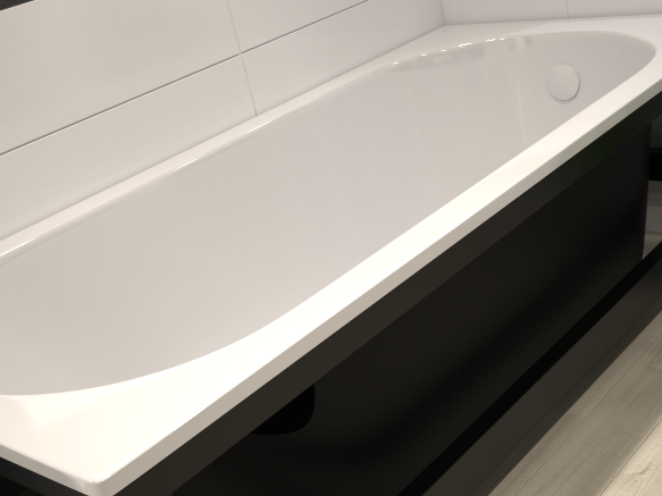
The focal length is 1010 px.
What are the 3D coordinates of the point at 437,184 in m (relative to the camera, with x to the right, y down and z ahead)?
(0.33, -0.19, 3.07)

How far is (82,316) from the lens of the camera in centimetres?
224

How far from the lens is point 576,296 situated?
91.4 inches

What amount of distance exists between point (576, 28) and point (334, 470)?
5.35 feet

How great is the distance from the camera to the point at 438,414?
1.95 metres

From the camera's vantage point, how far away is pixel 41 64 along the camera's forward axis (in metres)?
2.24

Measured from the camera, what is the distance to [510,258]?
2045mm

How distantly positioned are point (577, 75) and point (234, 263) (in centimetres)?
113

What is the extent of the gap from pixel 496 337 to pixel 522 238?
21cm

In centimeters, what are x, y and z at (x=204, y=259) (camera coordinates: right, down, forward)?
(-31, 3, 249)

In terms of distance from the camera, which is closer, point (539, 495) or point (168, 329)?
point (539, 495)

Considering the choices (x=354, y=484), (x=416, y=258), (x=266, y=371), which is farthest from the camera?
(x=354, y=484)

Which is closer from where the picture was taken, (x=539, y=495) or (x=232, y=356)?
(x=232, y=356)

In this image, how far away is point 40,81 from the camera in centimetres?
224

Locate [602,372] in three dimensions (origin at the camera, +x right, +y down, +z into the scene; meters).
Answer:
(0.66, 0.31, 2.44)

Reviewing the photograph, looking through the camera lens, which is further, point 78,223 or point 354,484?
point 78,223

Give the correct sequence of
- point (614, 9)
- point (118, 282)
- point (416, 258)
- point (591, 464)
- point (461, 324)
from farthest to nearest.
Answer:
point (614, 9)
point (118, 282)
point (591, 464)
point (461, 324)
point (416, 258)

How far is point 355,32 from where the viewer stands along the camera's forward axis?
2986 mm

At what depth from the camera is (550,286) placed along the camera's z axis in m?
2.21

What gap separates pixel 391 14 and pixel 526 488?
159 cm

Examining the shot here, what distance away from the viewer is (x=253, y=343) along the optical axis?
1.47 metres

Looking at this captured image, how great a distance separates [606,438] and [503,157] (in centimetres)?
112

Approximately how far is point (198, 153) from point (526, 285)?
2.91 ft
